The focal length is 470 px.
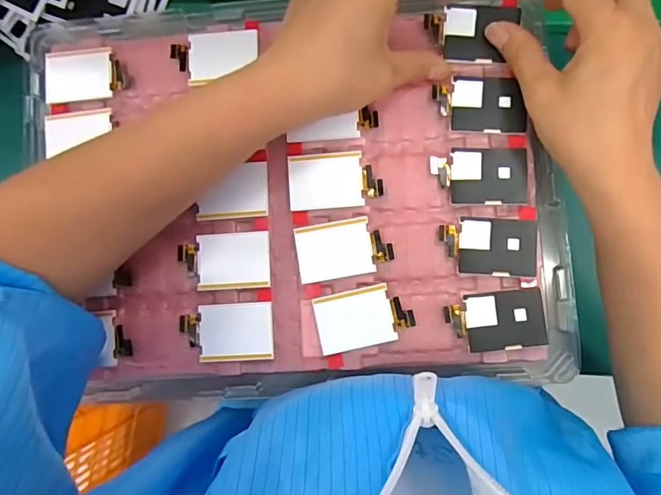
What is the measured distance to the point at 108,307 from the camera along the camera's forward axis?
31.6cm

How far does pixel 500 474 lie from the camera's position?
7.36 inches

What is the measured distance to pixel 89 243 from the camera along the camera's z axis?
25.5 cm

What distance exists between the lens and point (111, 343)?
0.31 m

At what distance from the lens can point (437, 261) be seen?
286 millimetres

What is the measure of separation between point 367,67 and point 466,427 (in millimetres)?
182

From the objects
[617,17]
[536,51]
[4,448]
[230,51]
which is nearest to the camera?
[4,448]

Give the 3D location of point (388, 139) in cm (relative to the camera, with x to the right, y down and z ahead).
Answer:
(3.9, -7.0, 29.6)

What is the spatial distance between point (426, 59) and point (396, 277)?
0.14m

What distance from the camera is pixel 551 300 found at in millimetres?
284

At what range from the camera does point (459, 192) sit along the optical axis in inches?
11.05

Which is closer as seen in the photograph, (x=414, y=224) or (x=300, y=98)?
(x=300, y=98)

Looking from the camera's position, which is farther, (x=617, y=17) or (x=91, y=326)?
(x=91, y=326)

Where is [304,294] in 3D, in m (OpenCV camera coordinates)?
(-0.015, 0.029, 0.298)

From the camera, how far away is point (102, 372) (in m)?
0.31

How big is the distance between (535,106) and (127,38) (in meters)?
0.28

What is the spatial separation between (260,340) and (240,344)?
0.01 m

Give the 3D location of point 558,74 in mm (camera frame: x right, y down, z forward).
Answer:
(127, -96, 245)

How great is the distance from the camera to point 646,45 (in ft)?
0.72

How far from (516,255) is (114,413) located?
3.044ft

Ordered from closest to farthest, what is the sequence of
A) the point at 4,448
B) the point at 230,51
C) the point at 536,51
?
the point at 4,448 < the point at 536,51 < the point at 230,51

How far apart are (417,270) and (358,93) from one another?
11.3cm

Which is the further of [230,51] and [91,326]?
[230,51]
